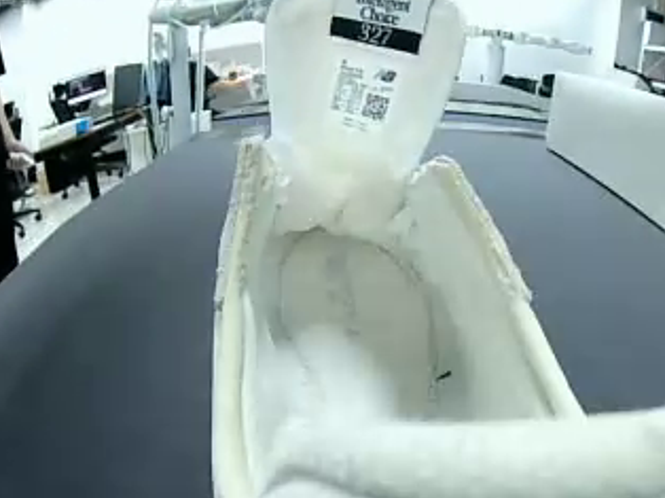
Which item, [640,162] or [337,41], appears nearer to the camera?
[337,41]

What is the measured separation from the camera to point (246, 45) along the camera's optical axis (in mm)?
3959

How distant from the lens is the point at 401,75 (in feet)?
0.480

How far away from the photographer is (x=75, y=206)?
357.3 cm

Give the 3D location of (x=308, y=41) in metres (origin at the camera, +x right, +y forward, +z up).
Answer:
(-0.012, 0.151, 0.077)

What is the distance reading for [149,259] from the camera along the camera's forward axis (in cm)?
35.1

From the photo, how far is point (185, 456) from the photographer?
0.551 feet

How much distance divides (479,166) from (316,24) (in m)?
0.458

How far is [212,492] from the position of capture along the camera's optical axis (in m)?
0.151

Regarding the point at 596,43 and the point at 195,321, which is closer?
the point at 195,321

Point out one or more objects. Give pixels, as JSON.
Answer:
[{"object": "shoe", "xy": [394, 433]}]

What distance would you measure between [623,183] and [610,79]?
339.2 centimetres

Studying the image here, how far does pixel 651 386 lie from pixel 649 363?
0.86 inches

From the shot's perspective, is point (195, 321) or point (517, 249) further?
point (517, 249)

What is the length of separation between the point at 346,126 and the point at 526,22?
4367mm

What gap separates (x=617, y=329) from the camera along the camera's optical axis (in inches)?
8.88

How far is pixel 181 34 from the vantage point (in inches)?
68.98

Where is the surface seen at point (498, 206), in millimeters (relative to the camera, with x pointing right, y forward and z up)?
(160, 416, 46)
